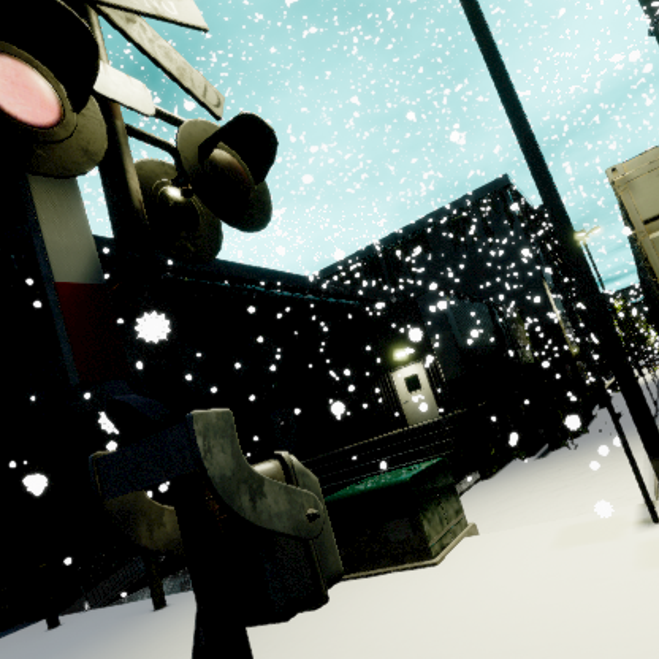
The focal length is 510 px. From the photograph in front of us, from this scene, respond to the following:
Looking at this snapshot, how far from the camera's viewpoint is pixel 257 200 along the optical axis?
11.1 feet

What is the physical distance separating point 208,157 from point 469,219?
3608 centimetres

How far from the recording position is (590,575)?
13.3ft

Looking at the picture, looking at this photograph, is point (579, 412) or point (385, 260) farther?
point (385, 260)

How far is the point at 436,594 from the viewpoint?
486cm

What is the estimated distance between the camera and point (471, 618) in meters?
4.07

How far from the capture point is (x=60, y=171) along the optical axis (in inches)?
88.5

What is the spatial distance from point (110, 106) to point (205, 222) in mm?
948

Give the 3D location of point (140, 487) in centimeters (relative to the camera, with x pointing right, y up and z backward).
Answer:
(-83, -70, -234)

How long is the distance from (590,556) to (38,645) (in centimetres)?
931

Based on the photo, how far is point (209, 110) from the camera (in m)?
3.56

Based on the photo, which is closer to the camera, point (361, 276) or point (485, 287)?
point (485, 287)

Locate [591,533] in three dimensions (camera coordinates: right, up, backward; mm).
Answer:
(2750, -2122, -5073)

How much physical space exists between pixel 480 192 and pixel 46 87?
3590 cm

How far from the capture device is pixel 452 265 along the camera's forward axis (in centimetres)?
3727

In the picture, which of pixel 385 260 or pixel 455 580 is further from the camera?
pixel 385 260

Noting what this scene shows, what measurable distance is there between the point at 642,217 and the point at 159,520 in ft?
22.5

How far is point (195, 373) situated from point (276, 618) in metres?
18.6

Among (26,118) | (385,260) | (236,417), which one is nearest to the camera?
(26,118)

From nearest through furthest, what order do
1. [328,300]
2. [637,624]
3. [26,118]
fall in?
1. [26,118]
2. [637,624]
3. [328,300]

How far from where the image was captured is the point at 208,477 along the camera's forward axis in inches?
83.1

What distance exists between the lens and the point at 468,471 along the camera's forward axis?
12.6m

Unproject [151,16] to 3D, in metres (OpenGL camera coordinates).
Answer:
(-1.13, 2.01, -3.36)
